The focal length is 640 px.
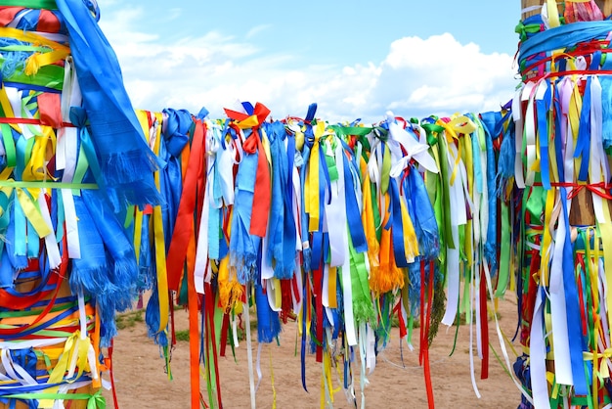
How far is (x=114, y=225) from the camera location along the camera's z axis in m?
1.66

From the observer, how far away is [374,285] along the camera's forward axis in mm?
2051

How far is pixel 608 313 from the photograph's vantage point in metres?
1.99

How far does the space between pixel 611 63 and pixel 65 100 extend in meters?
1.62

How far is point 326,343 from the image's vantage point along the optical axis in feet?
6.83

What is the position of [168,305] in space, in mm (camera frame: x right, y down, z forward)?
(-407, 300, 1883)

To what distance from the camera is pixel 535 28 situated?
2.10m

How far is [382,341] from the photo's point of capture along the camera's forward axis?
2.15 m

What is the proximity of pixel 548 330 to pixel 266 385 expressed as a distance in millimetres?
2737

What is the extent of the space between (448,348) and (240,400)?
75.1 inches

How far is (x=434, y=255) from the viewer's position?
2076 mm

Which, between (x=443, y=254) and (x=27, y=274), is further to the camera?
(x=443, y=254)

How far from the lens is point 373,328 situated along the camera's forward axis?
209cm

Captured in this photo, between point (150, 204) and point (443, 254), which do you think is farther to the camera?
point (443, 254)

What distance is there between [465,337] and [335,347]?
3694 mm

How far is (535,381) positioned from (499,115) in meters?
0.90

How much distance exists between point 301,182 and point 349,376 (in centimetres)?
70

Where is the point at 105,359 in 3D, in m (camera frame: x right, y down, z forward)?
(-0.57, 0.44, 1.79)

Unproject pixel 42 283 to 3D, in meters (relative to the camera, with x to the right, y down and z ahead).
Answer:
(-0.67, 0.20, 1.60)

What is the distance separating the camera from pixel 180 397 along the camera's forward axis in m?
4.12

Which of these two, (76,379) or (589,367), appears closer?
(76,379)
